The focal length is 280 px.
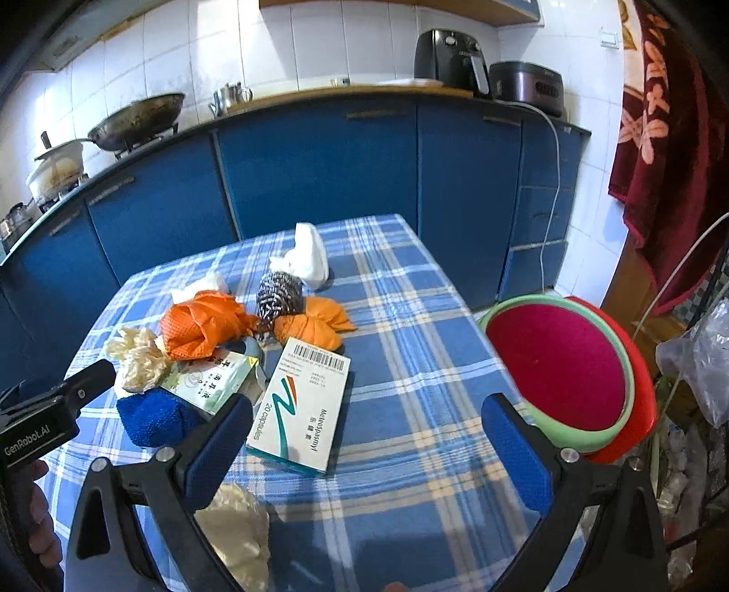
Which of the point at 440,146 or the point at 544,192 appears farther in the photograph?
the point at 544,192

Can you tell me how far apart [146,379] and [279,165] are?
51.6cm

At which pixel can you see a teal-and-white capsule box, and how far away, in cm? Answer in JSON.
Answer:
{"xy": [303, 405], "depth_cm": 16.7}

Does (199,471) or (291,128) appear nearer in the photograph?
(199,471)

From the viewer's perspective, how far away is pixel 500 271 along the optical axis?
951 mm

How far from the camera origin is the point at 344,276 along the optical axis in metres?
0.323

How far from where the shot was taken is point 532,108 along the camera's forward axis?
0.568 m

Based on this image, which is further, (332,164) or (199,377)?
(332,164)

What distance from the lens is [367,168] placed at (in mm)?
589

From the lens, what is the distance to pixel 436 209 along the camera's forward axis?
2.343 ft

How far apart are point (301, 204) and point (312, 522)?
2.005 feet

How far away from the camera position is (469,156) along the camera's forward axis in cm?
63.5

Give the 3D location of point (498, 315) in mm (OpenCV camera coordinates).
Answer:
(183, -1, 355)

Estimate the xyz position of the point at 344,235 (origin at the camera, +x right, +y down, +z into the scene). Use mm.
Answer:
(-31, -121, 407)

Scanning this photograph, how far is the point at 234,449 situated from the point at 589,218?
4.209ft

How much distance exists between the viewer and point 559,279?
3.558 feet

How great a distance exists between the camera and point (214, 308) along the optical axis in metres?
0.209

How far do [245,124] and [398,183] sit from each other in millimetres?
390
